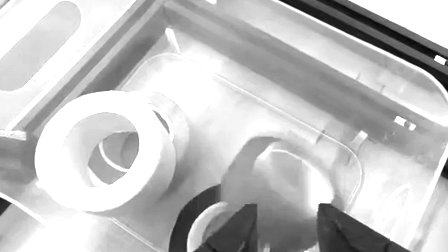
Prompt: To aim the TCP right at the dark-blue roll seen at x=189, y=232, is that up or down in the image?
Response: down

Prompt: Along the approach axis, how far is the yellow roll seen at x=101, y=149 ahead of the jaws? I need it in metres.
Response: 0.057

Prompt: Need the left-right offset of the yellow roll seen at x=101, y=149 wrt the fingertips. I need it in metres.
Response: left: 0.098

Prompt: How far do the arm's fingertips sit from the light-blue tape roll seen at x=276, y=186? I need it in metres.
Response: 0.030

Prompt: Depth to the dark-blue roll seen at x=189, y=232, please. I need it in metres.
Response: 0.159

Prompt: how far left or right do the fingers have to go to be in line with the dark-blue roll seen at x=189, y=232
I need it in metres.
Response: left: 0.050

